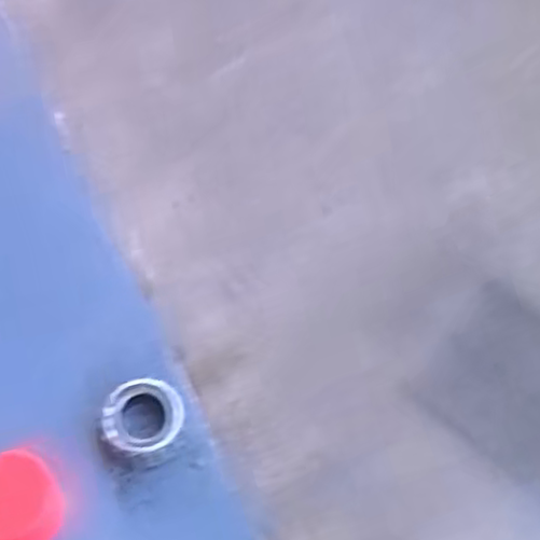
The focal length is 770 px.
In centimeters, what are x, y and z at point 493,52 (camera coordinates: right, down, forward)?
(24.9, -24.2, 88.2)

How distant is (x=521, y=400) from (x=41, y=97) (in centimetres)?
56.4

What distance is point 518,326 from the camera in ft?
2.285

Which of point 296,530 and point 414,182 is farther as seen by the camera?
point 414,182

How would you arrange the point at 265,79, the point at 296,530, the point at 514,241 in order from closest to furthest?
the point at 296,530
the point at 514,241
the point at 265,79

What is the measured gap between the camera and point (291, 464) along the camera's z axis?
0.615m

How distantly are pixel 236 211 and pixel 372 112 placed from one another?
191mm

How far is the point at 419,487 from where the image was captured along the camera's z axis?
2.002 ft

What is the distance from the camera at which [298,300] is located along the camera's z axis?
694mm

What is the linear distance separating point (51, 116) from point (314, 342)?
36.9cm

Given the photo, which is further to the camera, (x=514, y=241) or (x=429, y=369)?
(x=514, y=241)

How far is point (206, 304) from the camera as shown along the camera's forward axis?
69.0 centimetres

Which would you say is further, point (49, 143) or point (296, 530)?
point (49, 143)

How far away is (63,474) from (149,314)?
161mm

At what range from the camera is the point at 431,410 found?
645 mm

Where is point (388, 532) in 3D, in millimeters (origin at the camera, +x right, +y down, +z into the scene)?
(92, 204, 589)

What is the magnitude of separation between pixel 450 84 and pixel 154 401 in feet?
1.573

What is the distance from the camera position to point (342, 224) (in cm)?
74.0

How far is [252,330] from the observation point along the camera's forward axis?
678mm

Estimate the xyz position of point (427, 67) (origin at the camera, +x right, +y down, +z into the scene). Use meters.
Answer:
(0.172, -0.221, 0.862)

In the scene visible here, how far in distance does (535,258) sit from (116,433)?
0.421 meters

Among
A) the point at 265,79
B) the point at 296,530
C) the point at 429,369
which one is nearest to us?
the point at 296,530

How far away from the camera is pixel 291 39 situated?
2.876 feet
